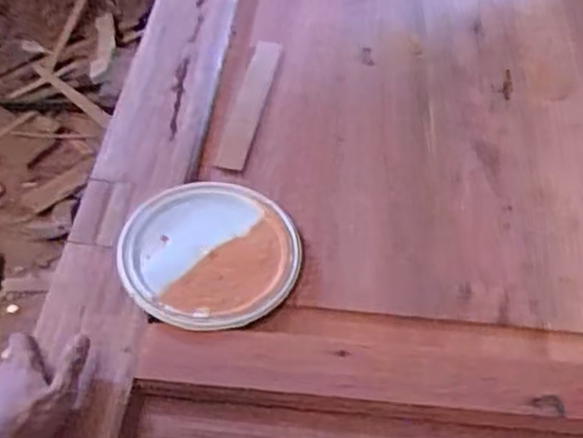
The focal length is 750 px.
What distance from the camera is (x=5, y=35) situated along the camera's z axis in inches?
96.88

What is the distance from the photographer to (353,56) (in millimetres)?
1021

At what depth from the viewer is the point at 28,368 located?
65.7 cm

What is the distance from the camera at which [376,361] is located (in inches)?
27.56

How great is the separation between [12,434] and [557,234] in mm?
575

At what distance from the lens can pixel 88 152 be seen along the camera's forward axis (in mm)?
2157

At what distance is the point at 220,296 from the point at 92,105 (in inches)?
61.35

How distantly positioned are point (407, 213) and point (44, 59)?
1.832 metres

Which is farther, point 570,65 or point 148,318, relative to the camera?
point 570,65

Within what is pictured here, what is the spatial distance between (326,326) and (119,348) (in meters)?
0.195

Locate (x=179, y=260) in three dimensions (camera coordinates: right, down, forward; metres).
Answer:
(-0.114, 0.042, 0.773)

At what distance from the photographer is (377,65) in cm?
100.6

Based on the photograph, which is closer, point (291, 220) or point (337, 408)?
point (337, 408)

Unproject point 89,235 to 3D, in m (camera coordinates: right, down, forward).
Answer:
(-0.207, 0.017, 0.779)

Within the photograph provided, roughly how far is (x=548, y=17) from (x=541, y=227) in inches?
17.34

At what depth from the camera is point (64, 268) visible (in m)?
0.763

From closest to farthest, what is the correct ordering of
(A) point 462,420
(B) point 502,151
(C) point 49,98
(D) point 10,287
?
(A) point 462,420
(B) point 502,151
(D) point 10,287
(C) point 49,98

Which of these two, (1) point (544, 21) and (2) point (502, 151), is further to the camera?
(1) point (544, 21)

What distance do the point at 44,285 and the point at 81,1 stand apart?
0.996m

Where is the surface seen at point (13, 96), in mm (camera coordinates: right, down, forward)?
(-839, -371, 2303)

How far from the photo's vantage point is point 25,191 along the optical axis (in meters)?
2.051

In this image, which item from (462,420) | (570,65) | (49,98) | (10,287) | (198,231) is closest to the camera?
(462,420)

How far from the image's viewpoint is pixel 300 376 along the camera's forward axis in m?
0.690
